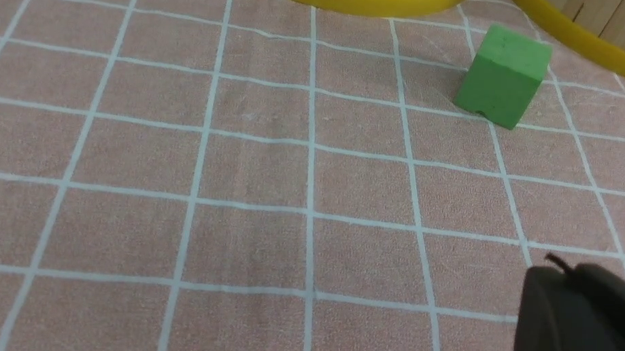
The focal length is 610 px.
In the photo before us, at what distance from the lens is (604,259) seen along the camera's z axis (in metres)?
0.276

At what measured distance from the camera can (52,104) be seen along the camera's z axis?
0.867ft

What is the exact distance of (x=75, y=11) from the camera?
12.18 inches

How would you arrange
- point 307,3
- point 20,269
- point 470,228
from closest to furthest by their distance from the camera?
point 20,269
point 470,228
point 307,3

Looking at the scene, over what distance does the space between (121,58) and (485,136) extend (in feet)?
0.608

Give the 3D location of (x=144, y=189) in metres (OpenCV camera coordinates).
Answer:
(-0.066, 0.005, 0.245)

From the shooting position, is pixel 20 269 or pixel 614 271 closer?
pixel 20 269

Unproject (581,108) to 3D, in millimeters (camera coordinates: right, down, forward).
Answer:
(155, -39, 352)

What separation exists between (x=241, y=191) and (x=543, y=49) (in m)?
0.180

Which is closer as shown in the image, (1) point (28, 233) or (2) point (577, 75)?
(1) point (28, 233)

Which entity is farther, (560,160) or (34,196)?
(560,160)

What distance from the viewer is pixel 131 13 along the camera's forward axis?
0.317m

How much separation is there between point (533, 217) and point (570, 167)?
4.9cm

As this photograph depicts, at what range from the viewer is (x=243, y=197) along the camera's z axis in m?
0.253

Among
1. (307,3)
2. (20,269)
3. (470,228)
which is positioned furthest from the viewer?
(307,3)

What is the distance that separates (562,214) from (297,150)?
12.9cm

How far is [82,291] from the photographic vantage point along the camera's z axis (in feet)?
0.692

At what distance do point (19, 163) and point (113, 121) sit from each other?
4.2cm

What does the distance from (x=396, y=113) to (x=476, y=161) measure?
1.85 inches

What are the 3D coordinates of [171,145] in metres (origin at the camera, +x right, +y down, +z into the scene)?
(-0.060, -0.013, 0.264)

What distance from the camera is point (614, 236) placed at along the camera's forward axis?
0.944 feet

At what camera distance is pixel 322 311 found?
22.6 cm

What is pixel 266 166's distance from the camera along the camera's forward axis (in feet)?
0.878
